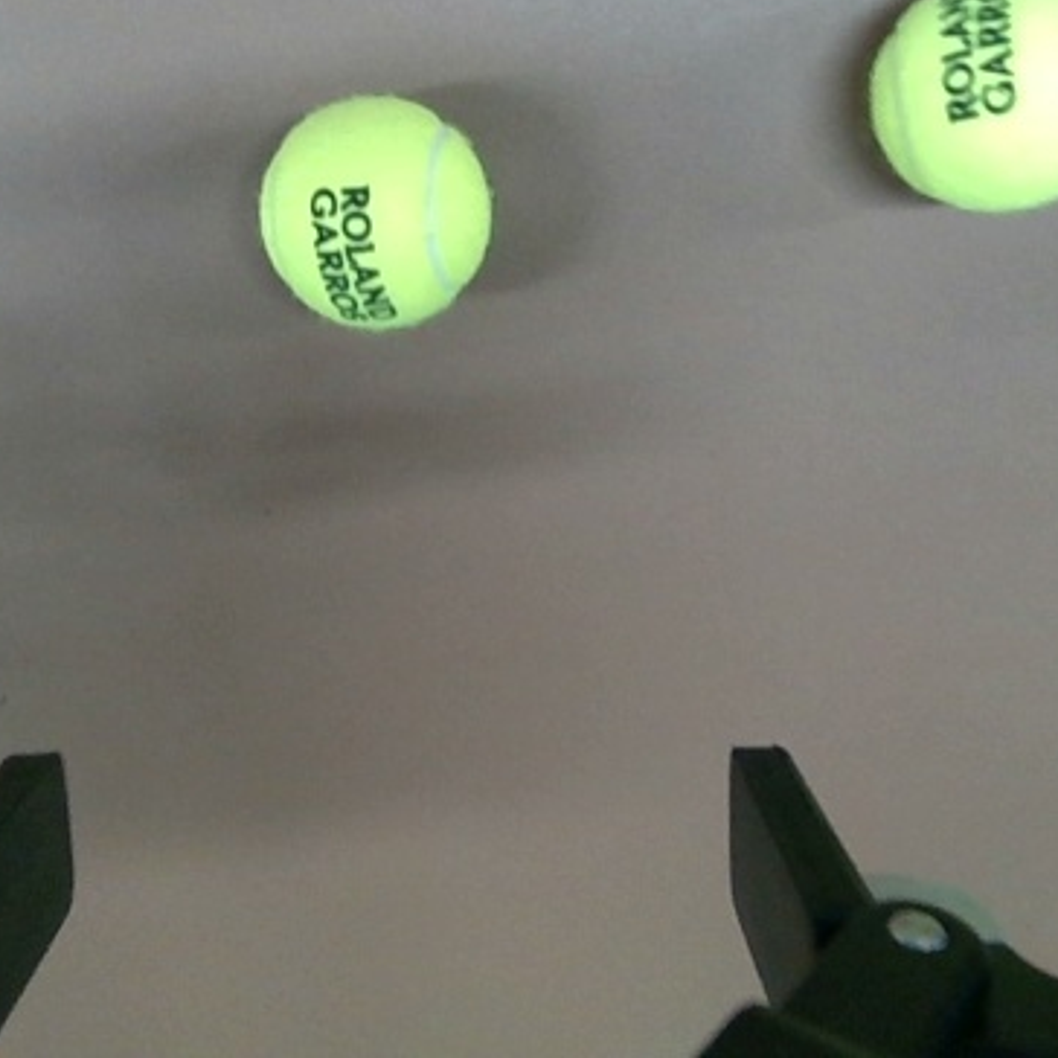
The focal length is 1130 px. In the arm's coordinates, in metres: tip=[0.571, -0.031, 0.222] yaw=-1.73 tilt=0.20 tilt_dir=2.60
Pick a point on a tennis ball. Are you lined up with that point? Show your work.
Tennis ball: at (1007, 82)
Where the gripper would land: (486, 342)
Error right in the picture ≈ 0.137 m
Error up in the picture ≈ 0.088 m
Picture right, in the arm's axes = (cos(yaw), sin(yaw)) = (cos(-1.73), sin(-1.73)) = (-0.159, -0.987)
Picture up, in the arm's axes = (-sin(yaw), cos(yaw)) = (0.987, -0.159)
Move = error right × picture right + error up × picture up = 0.137 × (-0.159, -0.987) + 0.088 × (0.987, -0.159) = (0.065, -0.149) m
Goal = tip + move = (0.571, -0.031) + (0.065, -0.149) = (0.636, -0.180) m
Distance to move = √(0.065² + (-0.149)²) = 0.163 m
Lined up (within 0.02 m)? 0.163 ≥ 0.02, so no
